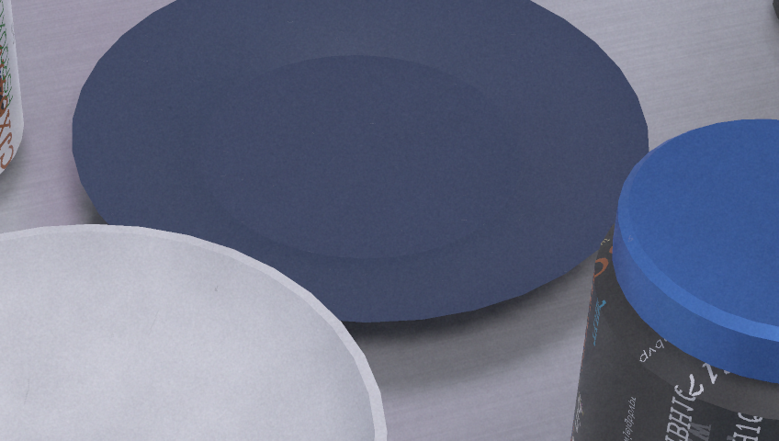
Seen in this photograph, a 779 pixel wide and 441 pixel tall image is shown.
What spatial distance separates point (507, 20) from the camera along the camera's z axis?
679 mm

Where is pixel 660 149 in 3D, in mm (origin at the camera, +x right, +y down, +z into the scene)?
(57, -15, 427)

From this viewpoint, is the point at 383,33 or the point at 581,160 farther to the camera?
the point at 383,33

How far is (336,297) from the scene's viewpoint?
0.57m

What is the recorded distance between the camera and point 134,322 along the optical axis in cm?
55.5

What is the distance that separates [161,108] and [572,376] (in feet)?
0.54

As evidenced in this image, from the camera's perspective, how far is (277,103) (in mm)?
655

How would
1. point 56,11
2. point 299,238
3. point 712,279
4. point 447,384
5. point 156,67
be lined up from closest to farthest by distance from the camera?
1. point 712,279
2. point 447,384
3. point 299,238
4. point 156,67
5. point 56,11

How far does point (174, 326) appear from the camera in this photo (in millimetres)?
553

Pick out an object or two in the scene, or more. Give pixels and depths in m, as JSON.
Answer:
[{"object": "plate", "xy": [366, 144], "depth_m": 0.641}]

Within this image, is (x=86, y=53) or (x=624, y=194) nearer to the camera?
(x=624, y=194)

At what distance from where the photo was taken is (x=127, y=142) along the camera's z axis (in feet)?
2.05

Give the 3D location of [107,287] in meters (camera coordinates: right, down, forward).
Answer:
(-0.077, 0.018, 0.555)

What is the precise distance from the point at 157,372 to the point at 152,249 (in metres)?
0.03

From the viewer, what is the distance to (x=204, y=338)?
1.806 feet

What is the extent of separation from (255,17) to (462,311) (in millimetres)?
159

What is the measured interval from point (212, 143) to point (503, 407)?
0.457 feet

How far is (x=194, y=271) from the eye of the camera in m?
0.55
